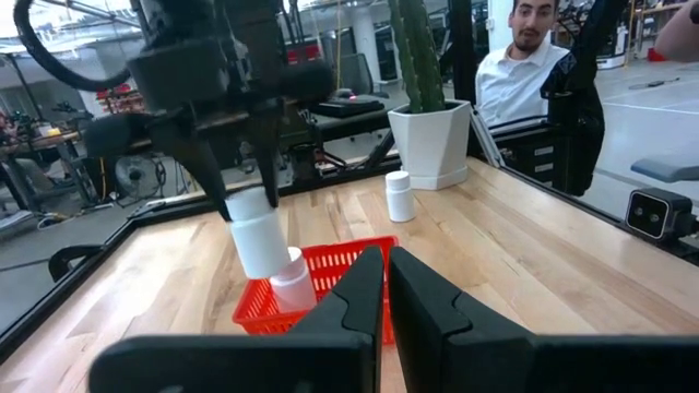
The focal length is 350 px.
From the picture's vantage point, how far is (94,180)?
3.29m

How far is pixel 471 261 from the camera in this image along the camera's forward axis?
0.41 metres

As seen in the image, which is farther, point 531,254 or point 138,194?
point 138,194

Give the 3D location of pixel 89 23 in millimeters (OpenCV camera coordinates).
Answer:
(-2487, -1668, 3299)

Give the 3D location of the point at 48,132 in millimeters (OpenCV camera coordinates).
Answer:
(-2823, -627, 3248)

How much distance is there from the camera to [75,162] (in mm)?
3236

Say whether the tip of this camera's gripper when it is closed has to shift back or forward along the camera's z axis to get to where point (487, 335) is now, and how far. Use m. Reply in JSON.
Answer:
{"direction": "back", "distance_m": 0.053}

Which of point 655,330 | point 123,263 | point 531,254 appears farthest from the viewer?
point 123,263

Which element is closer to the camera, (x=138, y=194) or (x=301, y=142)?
(x=301, y=142)

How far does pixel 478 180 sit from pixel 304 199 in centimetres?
31.7

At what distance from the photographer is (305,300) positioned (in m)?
0.33

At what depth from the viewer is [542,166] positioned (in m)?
0.80

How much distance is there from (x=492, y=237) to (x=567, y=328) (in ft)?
0.52

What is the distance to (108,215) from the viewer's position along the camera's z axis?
3051 mm

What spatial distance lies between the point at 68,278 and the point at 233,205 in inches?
17.07

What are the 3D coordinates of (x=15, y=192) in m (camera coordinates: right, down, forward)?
(-3.111, -0.068, 3.234)

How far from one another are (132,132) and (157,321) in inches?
10.53

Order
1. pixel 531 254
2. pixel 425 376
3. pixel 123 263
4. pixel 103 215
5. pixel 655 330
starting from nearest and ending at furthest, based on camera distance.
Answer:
1. pixel 425 376
2. pixel 655 330
3. pixel 531 254
4. pixel 123 263
5. pixel 103 215

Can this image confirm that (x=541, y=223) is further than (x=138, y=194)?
No

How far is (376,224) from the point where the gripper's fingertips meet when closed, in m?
0.43

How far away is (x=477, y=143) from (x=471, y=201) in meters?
0.21

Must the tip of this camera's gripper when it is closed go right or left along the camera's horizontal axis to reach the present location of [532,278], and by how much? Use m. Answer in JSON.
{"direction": "right", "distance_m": 0.177}

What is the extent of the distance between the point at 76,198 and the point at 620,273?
432.0cm

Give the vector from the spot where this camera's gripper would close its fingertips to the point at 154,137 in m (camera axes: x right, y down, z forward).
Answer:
(-0.143, -0.061, 0.126)

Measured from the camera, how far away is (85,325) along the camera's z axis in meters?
0.43

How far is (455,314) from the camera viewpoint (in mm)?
64

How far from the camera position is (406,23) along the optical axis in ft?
1.90
